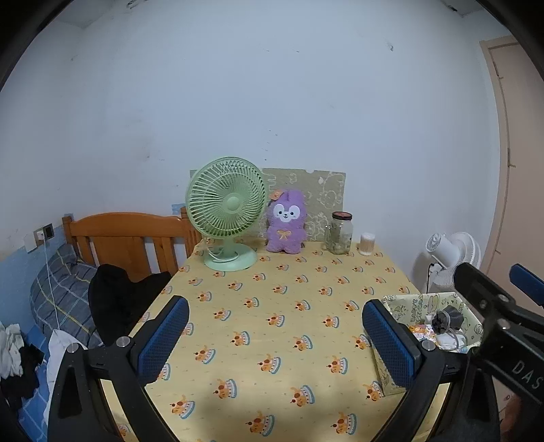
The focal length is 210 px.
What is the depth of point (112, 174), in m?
0.731
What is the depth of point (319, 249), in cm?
76.3
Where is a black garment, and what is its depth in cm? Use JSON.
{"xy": [115, 300], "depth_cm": 65.1}
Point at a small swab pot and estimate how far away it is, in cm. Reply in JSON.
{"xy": [367, 244], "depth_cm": 70.8}
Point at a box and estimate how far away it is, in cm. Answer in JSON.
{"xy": [408, 303], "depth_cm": 32.3}
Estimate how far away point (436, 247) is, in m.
0.661
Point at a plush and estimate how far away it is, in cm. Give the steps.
Pixel: (287, 227)
Edges: (286, 190), (286, 253)
Size in pixels = 253 - 190 = 63 px
True size ≈ 22.7 cm
Distance = focal length × true size / size in pixels = 210 × 22.7 / 63 = 75.7 cm
